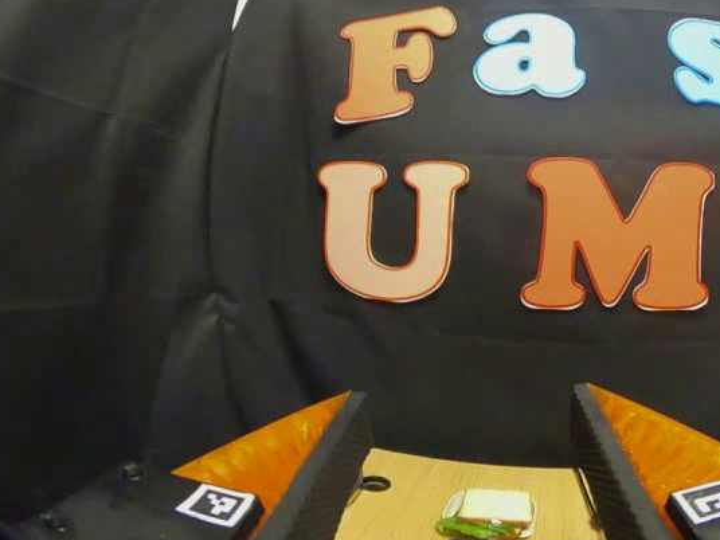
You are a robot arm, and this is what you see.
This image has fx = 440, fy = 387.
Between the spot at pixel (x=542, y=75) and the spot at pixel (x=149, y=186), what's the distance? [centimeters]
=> Just about 81.5 centimeters.
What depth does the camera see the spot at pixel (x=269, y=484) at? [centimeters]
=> It's roughly 10.1 centimeters from the lens.
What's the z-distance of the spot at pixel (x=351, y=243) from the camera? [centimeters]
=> Its depth is about 87.8 centimeters.
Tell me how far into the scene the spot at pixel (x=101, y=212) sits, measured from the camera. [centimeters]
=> Roughly 65.7 centimeters.
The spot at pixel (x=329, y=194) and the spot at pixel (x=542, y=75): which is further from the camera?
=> I'd go with the spot at pixel (x=329, y=194).
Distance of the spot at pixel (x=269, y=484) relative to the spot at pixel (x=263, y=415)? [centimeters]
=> About 91.9 centimeters apart.
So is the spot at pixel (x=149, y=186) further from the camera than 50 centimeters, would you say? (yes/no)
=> Yes
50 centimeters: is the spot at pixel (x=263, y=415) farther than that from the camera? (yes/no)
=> Yes
